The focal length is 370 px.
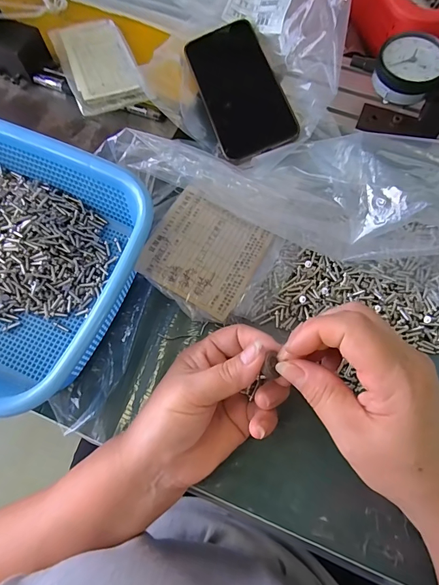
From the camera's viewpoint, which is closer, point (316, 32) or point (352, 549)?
point (352, 549)

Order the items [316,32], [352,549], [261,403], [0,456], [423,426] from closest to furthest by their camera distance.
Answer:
[423,426] < [261,403] < [352,549] < [316,32] < [0,456]

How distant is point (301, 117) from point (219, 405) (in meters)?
0.281

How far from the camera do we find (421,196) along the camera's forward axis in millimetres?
255

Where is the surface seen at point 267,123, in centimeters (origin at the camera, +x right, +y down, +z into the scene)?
(4.7, -16.7, 36.3)

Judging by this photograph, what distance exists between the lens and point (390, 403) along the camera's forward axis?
0.619ft

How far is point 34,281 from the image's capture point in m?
0.324

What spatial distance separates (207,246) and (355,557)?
26.1 cm

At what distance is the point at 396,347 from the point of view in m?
0.196

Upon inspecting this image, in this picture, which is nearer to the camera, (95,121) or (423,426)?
(423,426)

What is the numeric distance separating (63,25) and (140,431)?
45.1 cm

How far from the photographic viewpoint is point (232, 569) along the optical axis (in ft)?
0.899

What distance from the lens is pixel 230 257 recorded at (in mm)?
318

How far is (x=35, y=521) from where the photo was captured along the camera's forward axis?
26.9 cm

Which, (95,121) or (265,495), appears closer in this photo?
(265,495)

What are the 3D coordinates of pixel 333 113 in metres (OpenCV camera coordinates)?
(0.111, -0.174, 0.359)

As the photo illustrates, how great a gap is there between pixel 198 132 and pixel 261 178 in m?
0.082

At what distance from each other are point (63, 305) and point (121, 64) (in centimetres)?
25.7

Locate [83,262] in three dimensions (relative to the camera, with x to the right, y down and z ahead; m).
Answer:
(-0.124, -0.028, 0.337)

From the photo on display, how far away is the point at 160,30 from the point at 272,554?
1.844ft

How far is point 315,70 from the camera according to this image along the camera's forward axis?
0.365 m

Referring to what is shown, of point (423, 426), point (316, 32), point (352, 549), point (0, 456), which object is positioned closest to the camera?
point (423, 426)

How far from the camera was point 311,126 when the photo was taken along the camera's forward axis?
1.173ft
